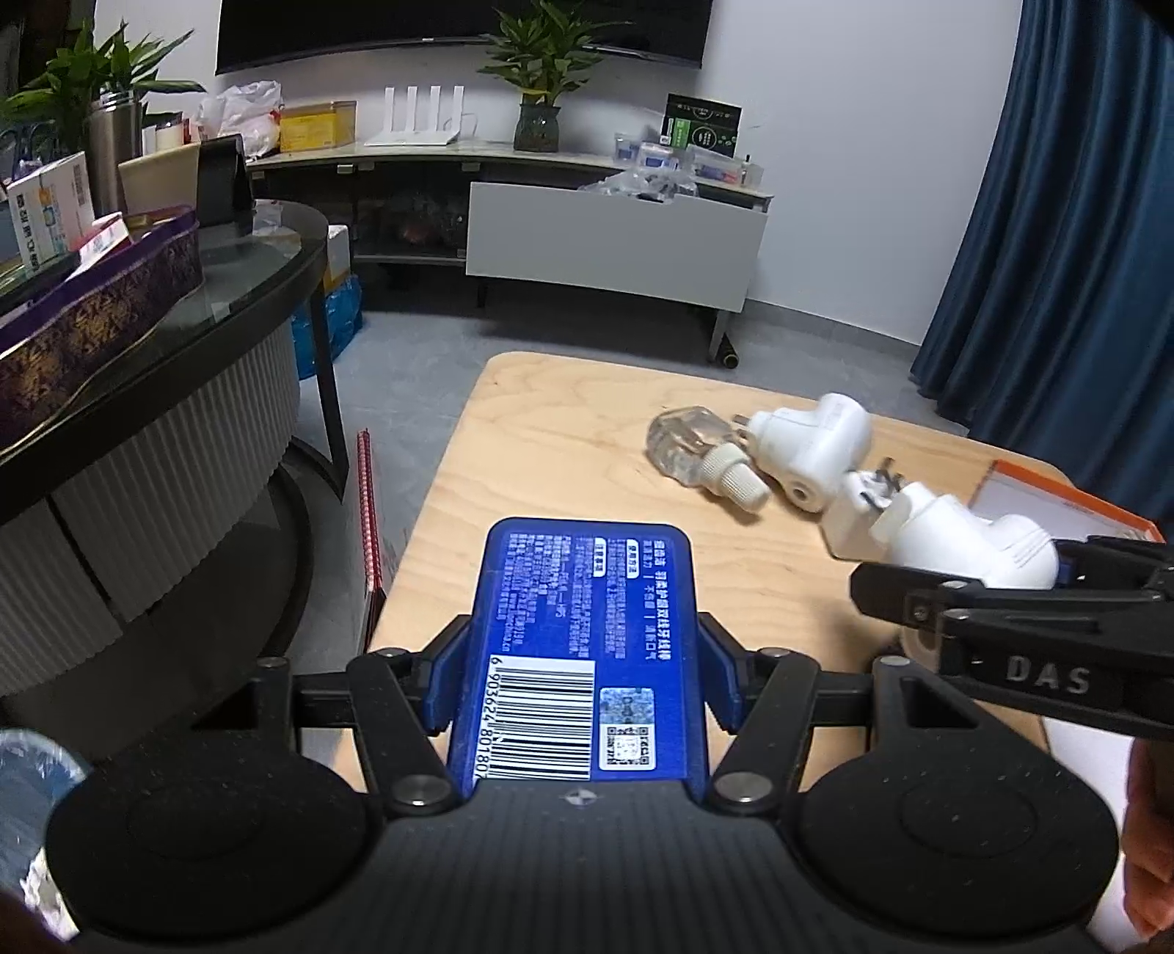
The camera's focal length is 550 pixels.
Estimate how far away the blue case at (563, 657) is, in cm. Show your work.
Real span: about 5.2 cm
Edges: (465, 657), (698, 657)
Span in pixels = 698 - 465 = 233 px
Depth = focal length * real span / span in pixels = 550 * 5.2 / 233 = 12.3 cm
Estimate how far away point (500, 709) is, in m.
0.108
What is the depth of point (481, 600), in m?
0.129
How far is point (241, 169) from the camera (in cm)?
42.8
